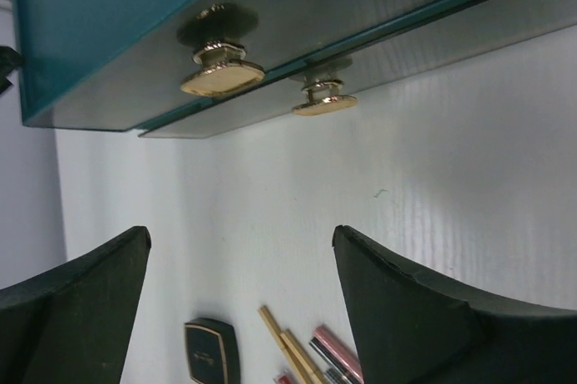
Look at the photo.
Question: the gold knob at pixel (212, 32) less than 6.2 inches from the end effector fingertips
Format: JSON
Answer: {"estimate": true}

